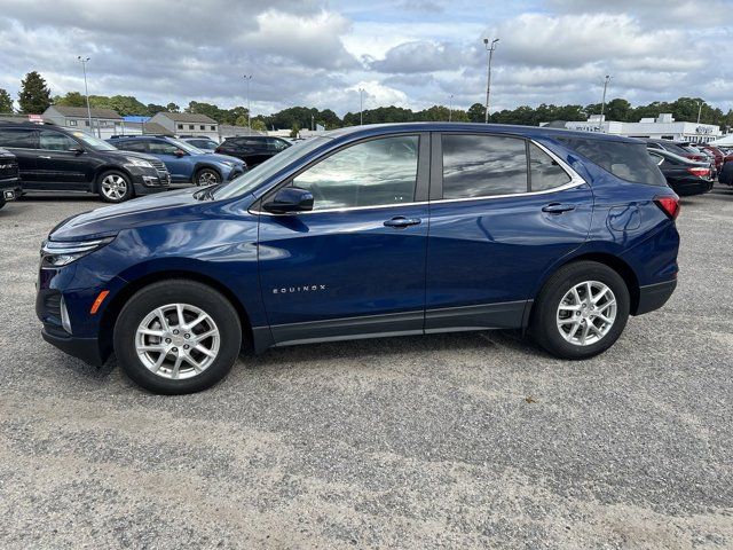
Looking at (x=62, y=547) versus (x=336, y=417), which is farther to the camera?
(x=336, y=417)

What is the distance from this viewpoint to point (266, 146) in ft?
66.2

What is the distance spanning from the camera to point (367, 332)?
145 inches

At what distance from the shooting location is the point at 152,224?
10.9ft

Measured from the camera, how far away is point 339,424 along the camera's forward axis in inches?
126

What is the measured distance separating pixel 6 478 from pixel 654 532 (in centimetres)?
305

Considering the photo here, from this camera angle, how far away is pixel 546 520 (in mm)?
2426

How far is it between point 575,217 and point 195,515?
121 inches

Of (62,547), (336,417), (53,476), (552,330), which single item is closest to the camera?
(62,547)

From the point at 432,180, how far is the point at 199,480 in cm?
234

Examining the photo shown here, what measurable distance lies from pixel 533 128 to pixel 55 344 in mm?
3615

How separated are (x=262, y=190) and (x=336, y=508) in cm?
196

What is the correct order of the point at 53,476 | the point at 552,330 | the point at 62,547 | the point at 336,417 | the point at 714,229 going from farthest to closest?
the point at 714,229, the point at 552,330, the point at 336,417, the point at 53,476, the point at 62,547

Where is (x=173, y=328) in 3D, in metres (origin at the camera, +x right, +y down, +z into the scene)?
(-1.20, 0.33, 3.35)

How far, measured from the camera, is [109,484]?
2633mm

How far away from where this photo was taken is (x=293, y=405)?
11.2 feet

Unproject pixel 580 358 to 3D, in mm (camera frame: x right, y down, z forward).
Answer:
(1624, 631, 4094)

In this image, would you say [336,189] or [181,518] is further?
[336,189]

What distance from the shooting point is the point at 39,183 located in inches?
460

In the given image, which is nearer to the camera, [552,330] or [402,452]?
[402,452]

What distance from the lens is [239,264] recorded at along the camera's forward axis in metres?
3.33

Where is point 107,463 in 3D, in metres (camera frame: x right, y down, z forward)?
(-1.35, 0.98, 2.79)

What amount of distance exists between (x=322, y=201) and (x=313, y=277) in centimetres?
51
